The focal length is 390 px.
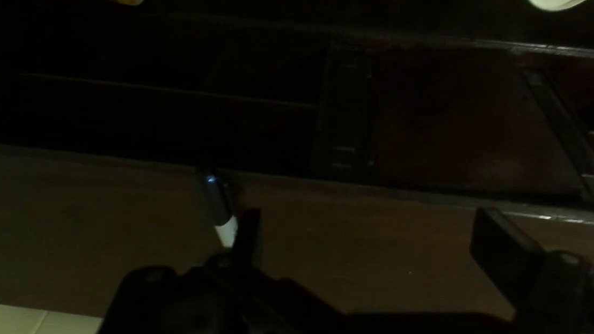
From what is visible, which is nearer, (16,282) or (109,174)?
(109,174)

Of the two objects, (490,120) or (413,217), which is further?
(490,120)

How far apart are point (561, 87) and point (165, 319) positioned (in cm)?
52.2

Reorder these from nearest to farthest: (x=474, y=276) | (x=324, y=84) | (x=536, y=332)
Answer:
1. (x=536, y=332)
2. (x=474, y=276)
3. (x=324, y=84)

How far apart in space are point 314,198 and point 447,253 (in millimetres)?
118

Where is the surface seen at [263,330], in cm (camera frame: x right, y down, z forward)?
(-0.8, 3.9, 9.3)

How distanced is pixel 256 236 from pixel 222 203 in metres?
0.141

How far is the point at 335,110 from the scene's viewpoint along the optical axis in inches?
14.30

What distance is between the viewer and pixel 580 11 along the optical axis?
411 millimetres

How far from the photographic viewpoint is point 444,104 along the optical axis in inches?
14.59

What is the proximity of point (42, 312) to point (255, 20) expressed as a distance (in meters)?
0.471

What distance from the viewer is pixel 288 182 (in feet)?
0.913

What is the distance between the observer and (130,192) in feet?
1.006

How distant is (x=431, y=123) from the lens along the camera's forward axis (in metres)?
0.350

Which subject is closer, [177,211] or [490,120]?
[177,211]

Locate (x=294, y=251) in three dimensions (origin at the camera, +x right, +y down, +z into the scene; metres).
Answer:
(-0.002, 0.072, 0.332)

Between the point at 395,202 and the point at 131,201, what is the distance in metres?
0.204

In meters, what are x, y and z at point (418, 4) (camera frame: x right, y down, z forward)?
(0.131, -0.175, 0.429)

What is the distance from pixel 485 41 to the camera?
1.452 feet

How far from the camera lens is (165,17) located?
0.465 m

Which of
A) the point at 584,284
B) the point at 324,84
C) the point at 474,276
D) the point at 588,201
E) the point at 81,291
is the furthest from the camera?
the point at 81,291

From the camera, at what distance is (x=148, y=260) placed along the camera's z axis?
0.372 metres

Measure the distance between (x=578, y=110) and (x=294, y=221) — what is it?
0.403 m
